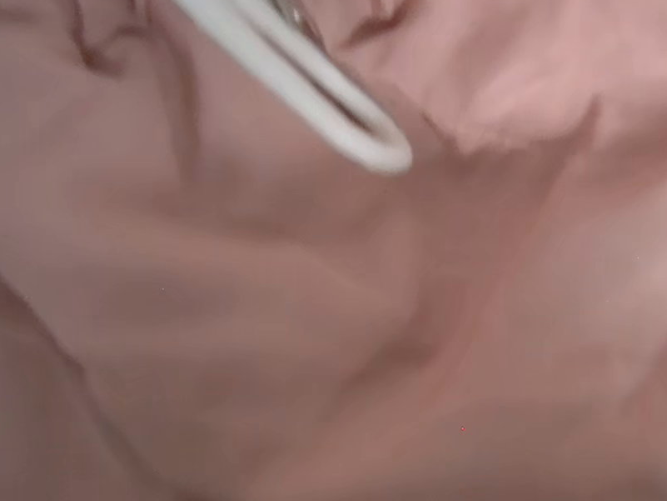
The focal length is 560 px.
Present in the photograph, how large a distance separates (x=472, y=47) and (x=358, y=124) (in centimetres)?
2.8

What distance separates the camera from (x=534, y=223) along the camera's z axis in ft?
0.374

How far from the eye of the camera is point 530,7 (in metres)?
0.113

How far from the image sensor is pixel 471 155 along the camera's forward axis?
11.7cm

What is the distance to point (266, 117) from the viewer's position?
0.111m

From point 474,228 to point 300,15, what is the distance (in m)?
0.050

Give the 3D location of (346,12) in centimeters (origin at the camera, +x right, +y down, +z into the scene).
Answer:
(0.4, -4.3, 11.6)

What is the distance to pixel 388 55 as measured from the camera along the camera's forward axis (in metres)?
0.116

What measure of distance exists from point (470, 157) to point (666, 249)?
0.046 m

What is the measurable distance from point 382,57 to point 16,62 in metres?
0.060

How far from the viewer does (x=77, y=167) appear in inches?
4.15

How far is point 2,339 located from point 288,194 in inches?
2.11

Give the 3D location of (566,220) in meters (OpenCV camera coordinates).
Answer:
(0.050, -0.006, 0.113)

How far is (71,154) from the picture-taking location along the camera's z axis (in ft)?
0.345

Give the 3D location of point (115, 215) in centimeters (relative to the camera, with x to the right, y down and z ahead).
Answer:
(-3.5, -0.5, 10.7)

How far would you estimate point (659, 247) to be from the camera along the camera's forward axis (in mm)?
108

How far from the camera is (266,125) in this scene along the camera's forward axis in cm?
11.2

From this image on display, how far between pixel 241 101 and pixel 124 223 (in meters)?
0.028
